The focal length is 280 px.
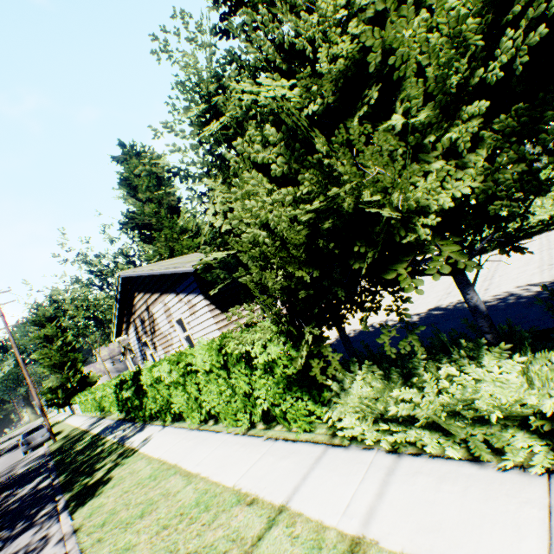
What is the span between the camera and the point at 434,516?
2.60 meters

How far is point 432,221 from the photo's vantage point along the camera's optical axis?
2.43m

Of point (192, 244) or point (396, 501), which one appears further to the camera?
point (192, 244)

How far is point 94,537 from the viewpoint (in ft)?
16.5

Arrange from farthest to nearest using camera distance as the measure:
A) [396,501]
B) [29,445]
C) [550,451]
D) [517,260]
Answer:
1. [29,445]
2. [517,260]
3. [396,501]
4. [550,451]

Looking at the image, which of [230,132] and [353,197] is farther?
[230,132]

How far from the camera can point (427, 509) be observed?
270 centimetres

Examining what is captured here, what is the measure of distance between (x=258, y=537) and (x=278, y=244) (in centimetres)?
375

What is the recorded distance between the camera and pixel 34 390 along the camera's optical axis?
19.5m

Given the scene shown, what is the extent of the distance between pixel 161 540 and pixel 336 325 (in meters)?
4.13

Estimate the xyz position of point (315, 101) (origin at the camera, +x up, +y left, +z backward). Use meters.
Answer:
(1.70, -0.37, -2.68)

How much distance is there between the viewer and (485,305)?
718cm

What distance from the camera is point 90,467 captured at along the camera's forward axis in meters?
9.39

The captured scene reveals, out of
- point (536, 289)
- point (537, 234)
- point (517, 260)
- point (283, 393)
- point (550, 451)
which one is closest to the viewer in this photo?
point (550, 451)

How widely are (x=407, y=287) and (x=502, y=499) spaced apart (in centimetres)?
204

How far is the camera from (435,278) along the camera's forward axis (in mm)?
2557

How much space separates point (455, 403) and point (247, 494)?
3.25 metres

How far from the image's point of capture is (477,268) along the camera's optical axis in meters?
2.45

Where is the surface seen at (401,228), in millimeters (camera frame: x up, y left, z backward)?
(445, -1131, -2521)

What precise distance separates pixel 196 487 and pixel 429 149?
247 inches

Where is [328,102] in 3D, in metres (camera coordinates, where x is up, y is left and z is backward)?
(1.74, -0.51, -2.76)

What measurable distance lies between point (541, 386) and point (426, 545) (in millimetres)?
1870

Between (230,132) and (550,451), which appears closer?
(550,451)
